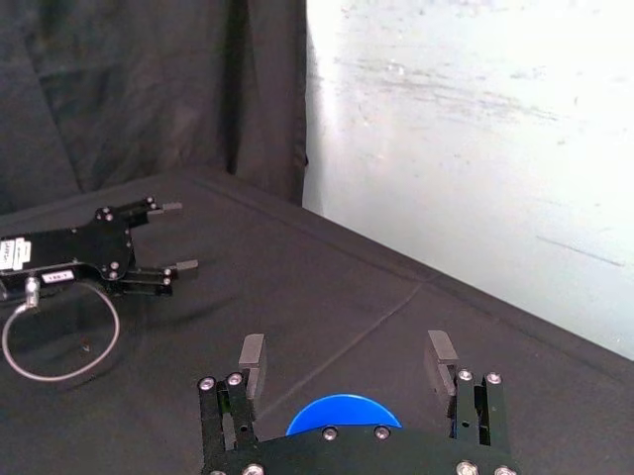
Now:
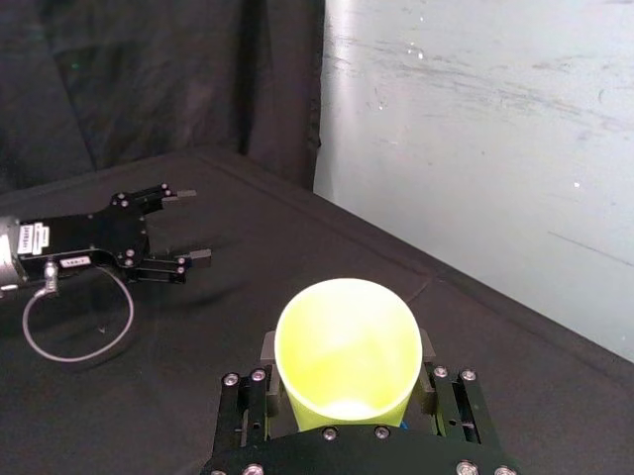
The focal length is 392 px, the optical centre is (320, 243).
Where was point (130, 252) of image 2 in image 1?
[114, 265]
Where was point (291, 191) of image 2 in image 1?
[279, 206]
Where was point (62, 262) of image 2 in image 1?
[44, 277]
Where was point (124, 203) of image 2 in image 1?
[109, 217]
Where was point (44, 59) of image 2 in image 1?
[29, 84]
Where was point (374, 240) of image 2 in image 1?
[364, 250]
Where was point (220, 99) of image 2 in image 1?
[206, 120]
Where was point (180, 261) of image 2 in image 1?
[166, 273]
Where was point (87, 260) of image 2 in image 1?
[70, 275]
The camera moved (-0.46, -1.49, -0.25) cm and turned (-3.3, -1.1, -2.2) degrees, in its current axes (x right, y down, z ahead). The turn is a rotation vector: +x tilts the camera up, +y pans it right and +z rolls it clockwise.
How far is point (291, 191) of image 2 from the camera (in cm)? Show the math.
Match in image 1: (279, 206)
Lens distortion: small
With the camera's turn undone = (279, 206) rotated by (3.3, 1.1, 2.2) degrees = (288, 182)
Shift in y = 182 − 191 = -9 px, too small to triangulate
Estimated depth ≈ 65.4 cm
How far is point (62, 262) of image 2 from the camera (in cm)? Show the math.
Match in image 1: (44, 277)
Lens distortion: small
With the camera's turn undone = (44, 277) rotated by (3.3, 1.1, 2.2) degrees = (55, 244)
Shift in y = 244 − 262 = -18 px
Pixels from centre = 244 − 243 = 1 px
Depth = (focal length × move down − pixels from centre × move ahead) ÷ shift = (392 × (-1.49) − 1 × (-0.25)) ÷ (-18) = (-584.08 − (-0.25)) ÷ (-18) = -583.83 ÷ (-18) = 32.4 cm
